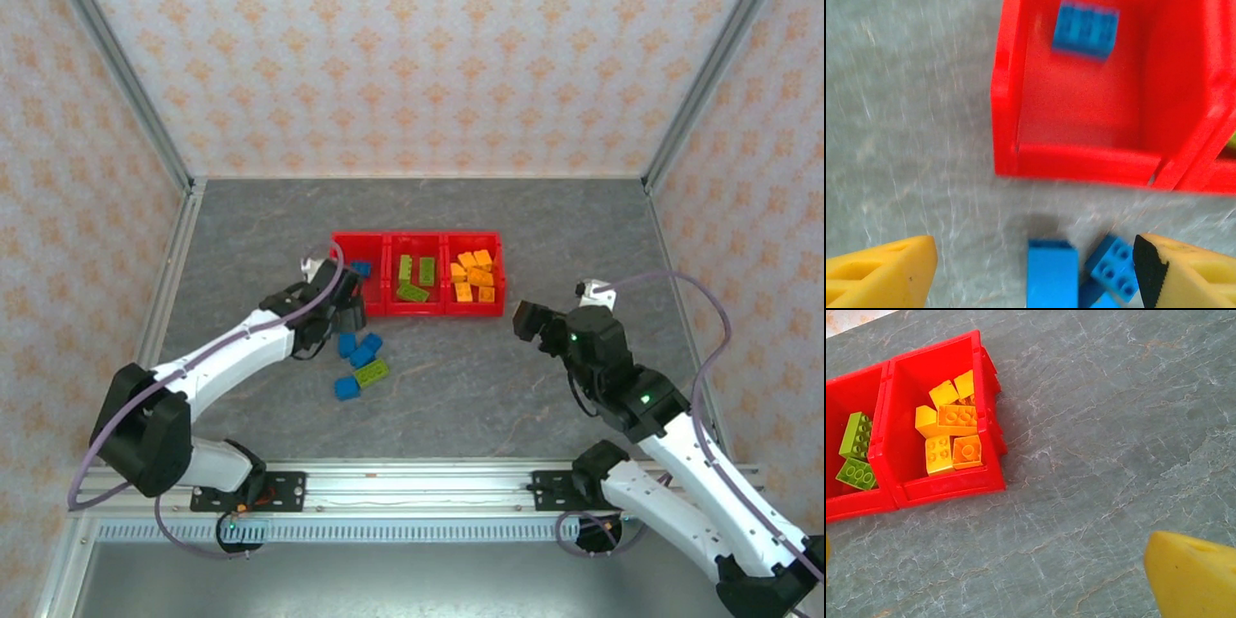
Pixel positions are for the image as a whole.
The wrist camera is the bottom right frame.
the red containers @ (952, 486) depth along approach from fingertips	8 inches
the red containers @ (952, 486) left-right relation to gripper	left
